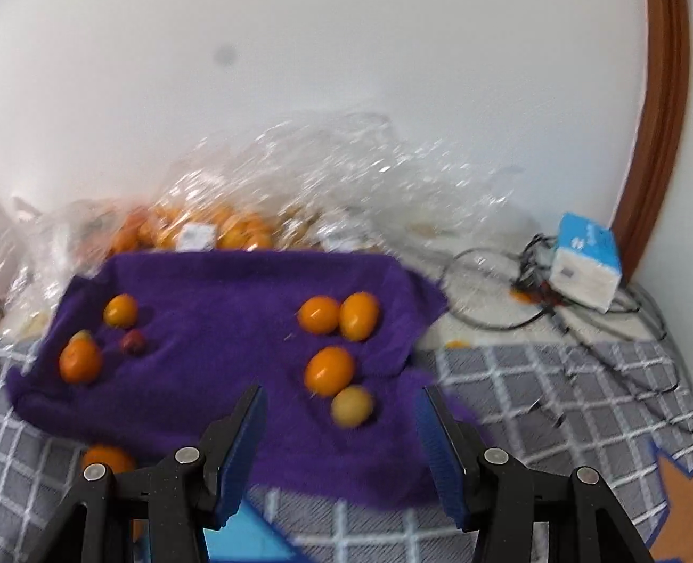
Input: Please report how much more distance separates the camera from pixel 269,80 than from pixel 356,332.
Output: 9.1 cm.
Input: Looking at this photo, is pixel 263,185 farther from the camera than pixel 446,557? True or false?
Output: True.
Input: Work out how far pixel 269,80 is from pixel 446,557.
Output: 49.4 cm.
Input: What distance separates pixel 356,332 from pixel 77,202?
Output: 41.0 cm.
